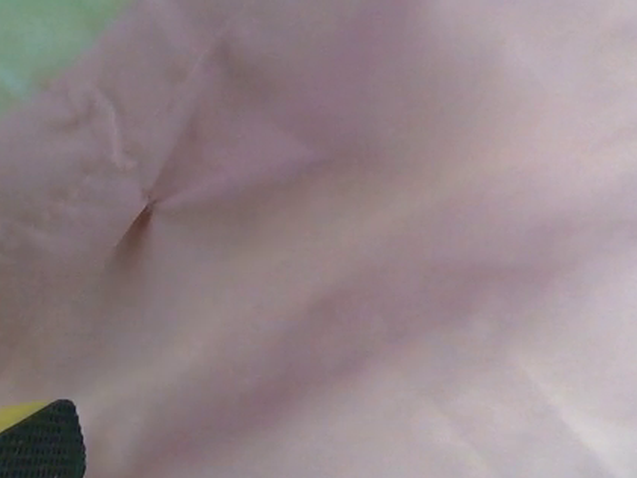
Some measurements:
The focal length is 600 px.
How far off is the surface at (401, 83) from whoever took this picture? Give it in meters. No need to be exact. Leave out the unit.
0.17
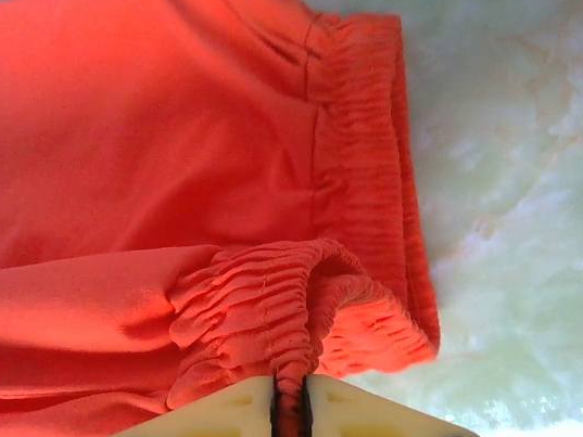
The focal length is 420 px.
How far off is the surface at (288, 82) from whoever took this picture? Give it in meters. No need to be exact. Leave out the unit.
0.22
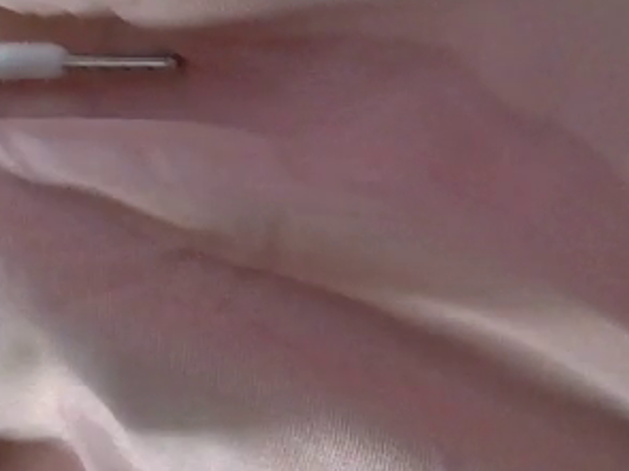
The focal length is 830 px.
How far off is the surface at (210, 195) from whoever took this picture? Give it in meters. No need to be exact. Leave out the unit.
0.11
